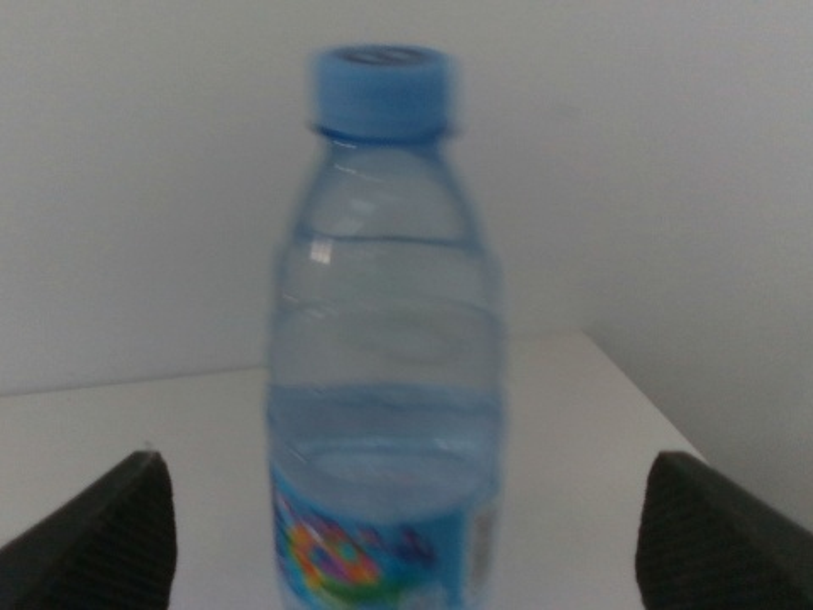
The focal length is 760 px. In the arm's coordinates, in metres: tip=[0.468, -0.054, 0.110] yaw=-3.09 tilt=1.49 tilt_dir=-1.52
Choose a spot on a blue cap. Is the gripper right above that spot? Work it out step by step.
Blue cap: pixel (383, 82)
Where the gripper would land: below the image
Offset right in the image: about -0.003 m
Offset up in the image: about 0.087 m
Image right, in the arm's axes = (cos(yaw), sin(yaw)) = (cos(-3.09), sin(-3.09)) = (-0.999, -0.052)
Image up, in the arm's axes = (-sin(yaw), cos(yaw)) = (0.052, -0.999)
Move = offset right * image right + offset up * image up = -0.003 * (-0.999, -0.052) + 0.087 * (0.052, -0.999) = (0.008, -0.087) m
Target = tip + move = (0.468, -0.054) + (0.008, -0.087) = (0.476, -0.141) m
Distance to move = sqrt(0.008^2 + (-0.087)^2) = 0.087 m
Lined up (within 0.02 m)? 0.087 >= 0.02, so no
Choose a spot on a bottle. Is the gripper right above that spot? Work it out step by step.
Bottle: pixel (387, 414)
Where the gripper would land: below the image
Offset right in the image: about -0.001 m
Offset up in the image: about 0.077 m
Image right, in the arm's axes = (cos(yaw), sin(yaw)) = (cos(-3.09), sin(-3.09)) = (-0.999, -0.052)
Image up, in the arm's axes = (-sin(yaw), cos(yaw)) = (0.052, -0.999)
Move = offset right * image right + offset up * image up = -0.001 * (-0.999, -0.052) + 0.077 * (0.052, -0.999) = (0.005, -0.077) m
Target = tip + move = (0.468, -0.054) + (0.005, -0.077) = (0.473, -0.131) m
Distance to move = sqrt(0.005^2 + (-0.077)^2) = 0.077 m
Lined up (within 0.02 m)? 0.077 >= 0.02, so no
